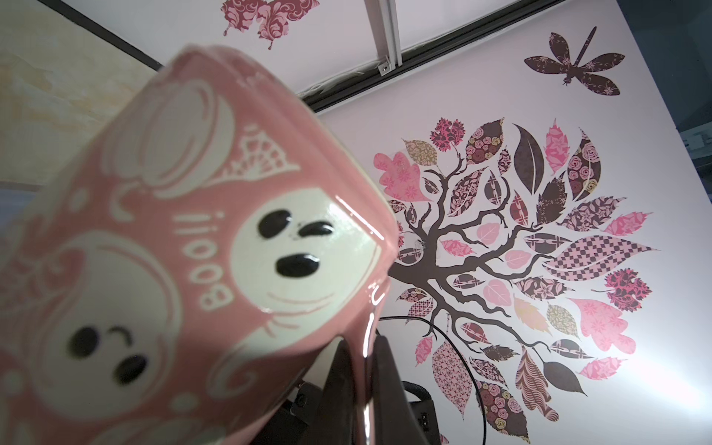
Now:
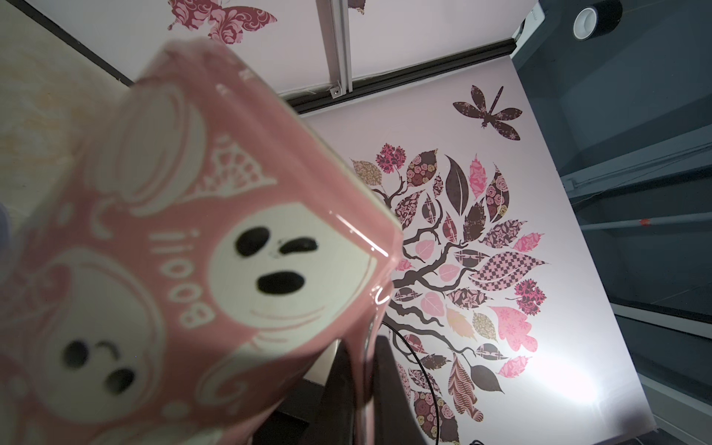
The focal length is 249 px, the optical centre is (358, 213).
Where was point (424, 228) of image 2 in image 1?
[487, 210]
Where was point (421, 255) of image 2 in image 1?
[484, 240]
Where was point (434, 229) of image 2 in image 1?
[499, 211]
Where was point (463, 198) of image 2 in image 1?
[537, 174]
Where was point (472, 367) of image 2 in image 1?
[545, 363]
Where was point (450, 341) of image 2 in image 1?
[518, 333]
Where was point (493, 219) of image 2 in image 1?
[577, 197]
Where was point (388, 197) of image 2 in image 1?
[445, 177]
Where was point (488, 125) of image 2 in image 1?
[574, 80]
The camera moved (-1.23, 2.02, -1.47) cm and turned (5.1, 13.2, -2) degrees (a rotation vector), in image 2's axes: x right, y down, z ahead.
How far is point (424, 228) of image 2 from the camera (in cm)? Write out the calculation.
Match in image 1: (487, 210)
Lens distortion: small
With the camera's turn undone = (487, 210) rotated by (-5.1, -13.2, 2) degrees = (421, 235)
Shift in y = 235 - 228 = 7 px, too small to triangulate
Depth by eye ≈ 70.4 cm
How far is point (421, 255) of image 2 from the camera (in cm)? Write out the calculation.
Match in image 1: (484, 240)
Lens distortion: small
With the camera's turn undone = (484, 240) rotated by (-5.1, -13.2, 2) degrees = (418, 263)
Shift in y = 263 - 255 = 8 px, too small to triangulate
Depth by eye ≈ 69.3 cm
